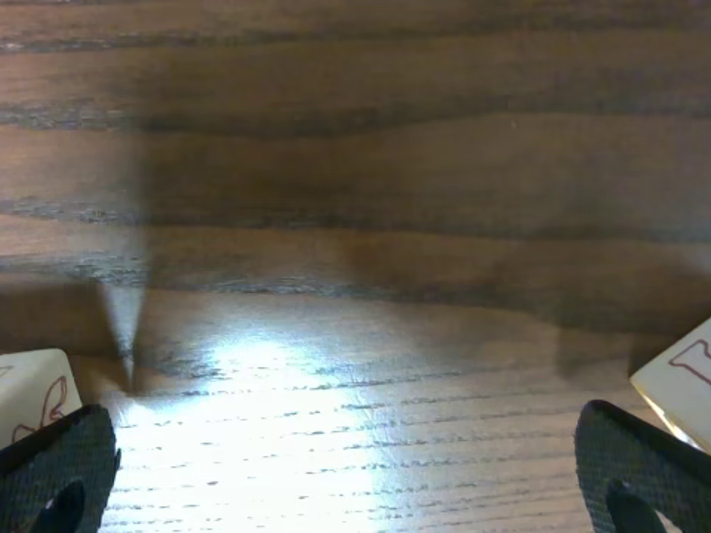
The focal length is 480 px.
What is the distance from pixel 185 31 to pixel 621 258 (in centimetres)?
9.8

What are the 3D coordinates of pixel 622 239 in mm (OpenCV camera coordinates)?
(56, -6, 102)

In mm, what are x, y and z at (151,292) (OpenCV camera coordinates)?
(-43, 6, 100)

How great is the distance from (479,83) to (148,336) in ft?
0.281

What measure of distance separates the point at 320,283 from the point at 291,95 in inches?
1.50

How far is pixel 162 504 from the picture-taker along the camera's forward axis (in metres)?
0.113

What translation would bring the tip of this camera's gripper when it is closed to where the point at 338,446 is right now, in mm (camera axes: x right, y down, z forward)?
(0, 7, 16)

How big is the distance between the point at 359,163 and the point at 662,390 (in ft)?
0.254

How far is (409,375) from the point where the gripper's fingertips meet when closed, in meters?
0.023

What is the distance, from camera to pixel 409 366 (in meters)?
0.107

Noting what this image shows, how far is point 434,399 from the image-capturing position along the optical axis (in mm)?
109

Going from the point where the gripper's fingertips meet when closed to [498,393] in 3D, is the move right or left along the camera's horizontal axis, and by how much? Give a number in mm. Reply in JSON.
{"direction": "right", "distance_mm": 36}

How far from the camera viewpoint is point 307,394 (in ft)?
0.353

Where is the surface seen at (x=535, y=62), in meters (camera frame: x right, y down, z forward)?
(0.034, -0.039, 0.092)

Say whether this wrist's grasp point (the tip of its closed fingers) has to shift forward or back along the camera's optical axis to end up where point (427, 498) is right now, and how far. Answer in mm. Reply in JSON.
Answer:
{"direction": "forward", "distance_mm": 21}

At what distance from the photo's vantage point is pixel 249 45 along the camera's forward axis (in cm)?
8.9

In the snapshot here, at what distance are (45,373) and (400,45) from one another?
0.318ft

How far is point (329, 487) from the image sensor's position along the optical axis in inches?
4.49

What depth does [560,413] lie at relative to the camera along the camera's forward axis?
4.40 inches

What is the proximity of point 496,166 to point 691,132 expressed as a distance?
3.9 centimetres

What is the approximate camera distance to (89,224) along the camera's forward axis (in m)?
0.096

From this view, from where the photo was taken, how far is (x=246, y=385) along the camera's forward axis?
0.349 feet
